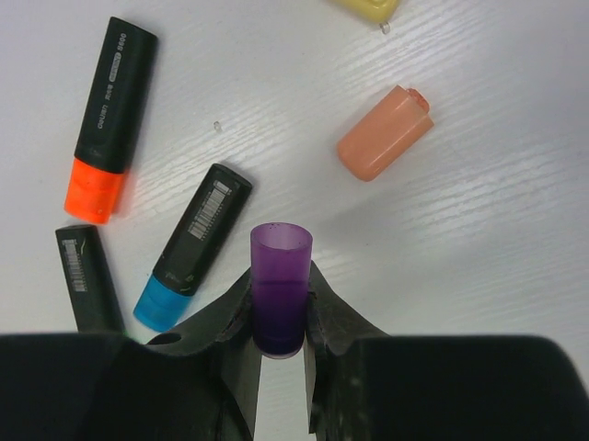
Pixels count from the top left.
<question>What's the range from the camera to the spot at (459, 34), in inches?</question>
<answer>6.2 inches</answer>
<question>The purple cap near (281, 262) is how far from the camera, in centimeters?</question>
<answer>9.9 centimeters</answer>
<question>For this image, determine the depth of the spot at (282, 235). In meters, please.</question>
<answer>0.109 meters</answer>
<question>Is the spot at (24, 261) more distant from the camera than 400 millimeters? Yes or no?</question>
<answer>no</answer>
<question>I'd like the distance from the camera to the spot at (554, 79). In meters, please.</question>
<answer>0.156 meters</answer>
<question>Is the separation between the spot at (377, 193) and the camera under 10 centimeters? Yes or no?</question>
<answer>no</answer>
